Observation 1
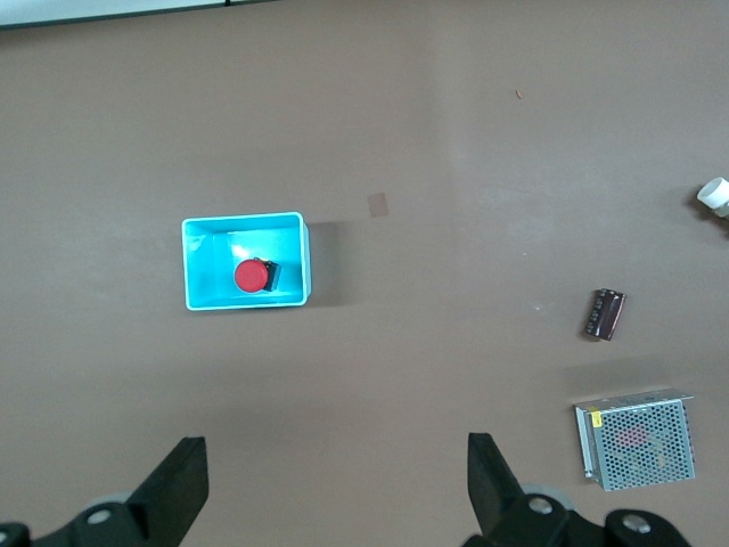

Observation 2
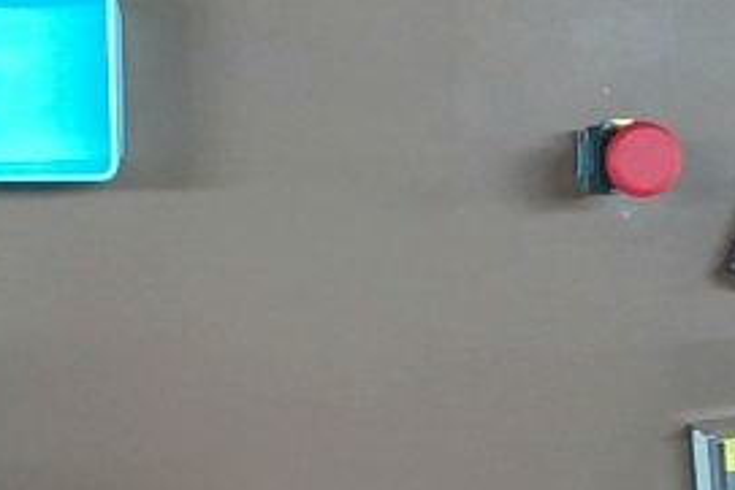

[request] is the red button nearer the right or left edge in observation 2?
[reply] right
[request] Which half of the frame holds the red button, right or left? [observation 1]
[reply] left
